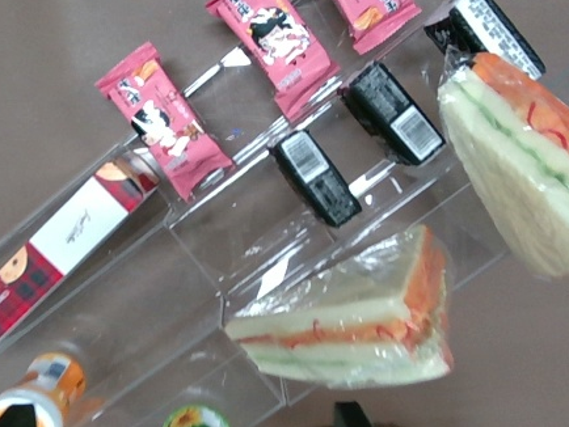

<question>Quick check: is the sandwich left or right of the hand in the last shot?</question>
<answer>Right.</answer>
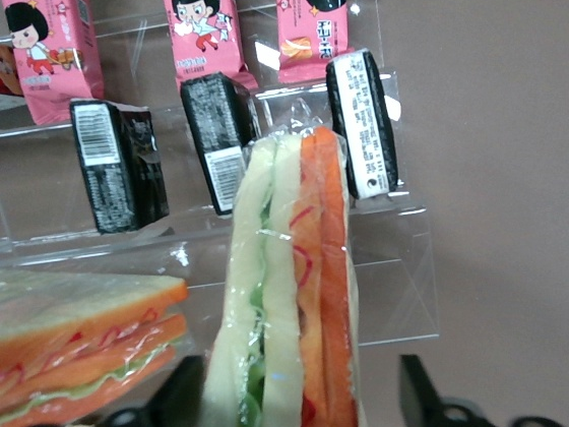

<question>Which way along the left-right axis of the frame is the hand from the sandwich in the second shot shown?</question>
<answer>Right.</answer>
